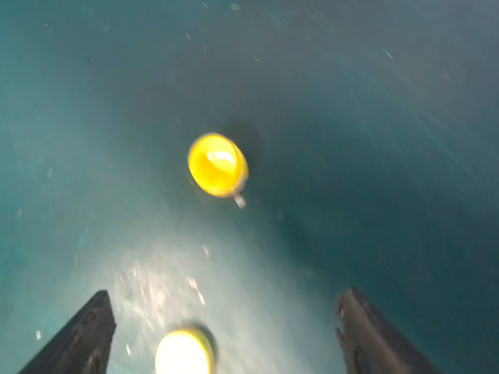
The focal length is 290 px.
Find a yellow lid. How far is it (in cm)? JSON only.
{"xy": [217, 166], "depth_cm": 17.5}
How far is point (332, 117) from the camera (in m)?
0.20
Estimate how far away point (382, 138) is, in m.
0.19
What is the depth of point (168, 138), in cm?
22.3
